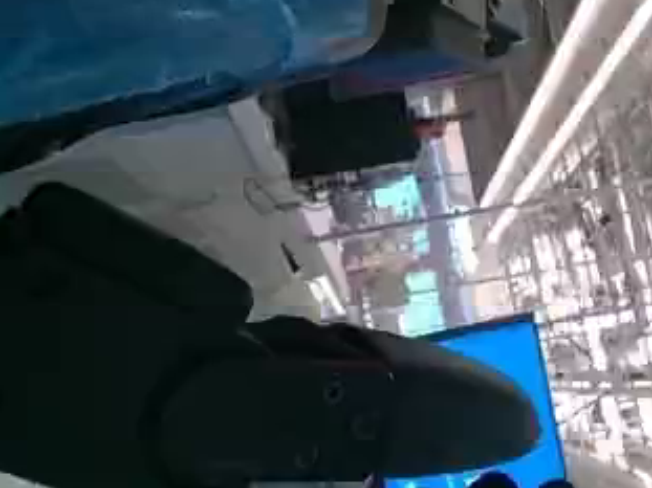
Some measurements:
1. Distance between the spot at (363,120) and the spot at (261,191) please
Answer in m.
~0.360 m.
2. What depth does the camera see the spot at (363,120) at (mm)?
~2218 mm.
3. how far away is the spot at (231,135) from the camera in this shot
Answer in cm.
~193.8 cm.
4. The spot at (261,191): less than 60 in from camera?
No.
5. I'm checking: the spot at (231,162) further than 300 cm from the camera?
No.
